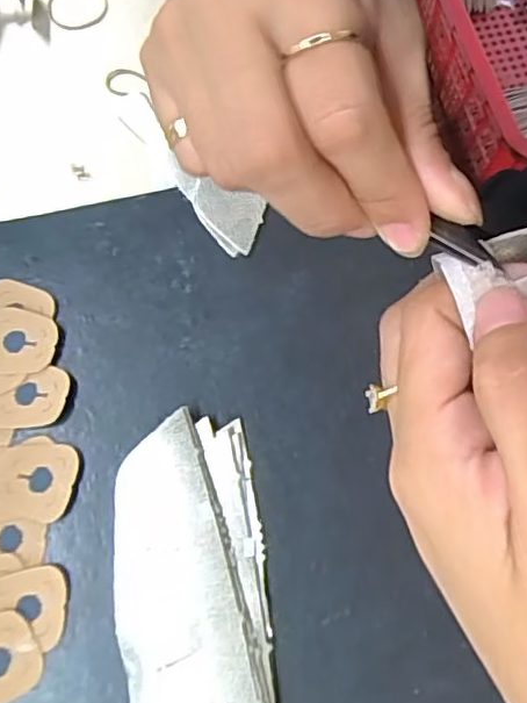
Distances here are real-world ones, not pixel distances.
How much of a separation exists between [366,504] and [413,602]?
0.05 m

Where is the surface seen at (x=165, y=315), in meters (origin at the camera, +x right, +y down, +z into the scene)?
(-0.054, -0.024, 0.382)

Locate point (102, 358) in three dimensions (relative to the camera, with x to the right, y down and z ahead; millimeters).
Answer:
(-86, -1, 380)

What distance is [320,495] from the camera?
0.37m

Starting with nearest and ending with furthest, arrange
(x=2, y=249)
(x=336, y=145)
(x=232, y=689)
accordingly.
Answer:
(x=336, y=145), (x=232, y=689), (x=2, y=249)

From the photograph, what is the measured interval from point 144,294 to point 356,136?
0.852 ft

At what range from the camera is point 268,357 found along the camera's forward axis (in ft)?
1.24

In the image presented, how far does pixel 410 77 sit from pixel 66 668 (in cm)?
30.9

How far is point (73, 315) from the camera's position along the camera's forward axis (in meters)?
0.38

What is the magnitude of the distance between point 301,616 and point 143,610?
73 millimetres

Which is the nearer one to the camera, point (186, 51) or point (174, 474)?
point (186, 51)

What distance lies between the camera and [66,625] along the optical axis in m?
0.36

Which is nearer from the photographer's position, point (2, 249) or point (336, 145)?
point (336, 145)

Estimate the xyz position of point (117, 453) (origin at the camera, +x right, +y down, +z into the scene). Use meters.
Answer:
(-0.073, 0.046, 0.371)

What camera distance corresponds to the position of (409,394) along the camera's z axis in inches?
6.58

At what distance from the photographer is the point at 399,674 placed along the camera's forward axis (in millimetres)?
352

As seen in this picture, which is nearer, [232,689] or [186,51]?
[186,51]

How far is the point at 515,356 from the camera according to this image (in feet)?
0.48

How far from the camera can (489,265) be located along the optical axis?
167 millimetres

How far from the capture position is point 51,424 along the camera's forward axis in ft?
1.21

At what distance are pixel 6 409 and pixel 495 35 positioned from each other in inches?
30.74

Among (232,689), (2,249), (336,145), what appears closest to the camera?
(336,145)

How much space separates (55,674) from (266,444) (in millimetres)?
132
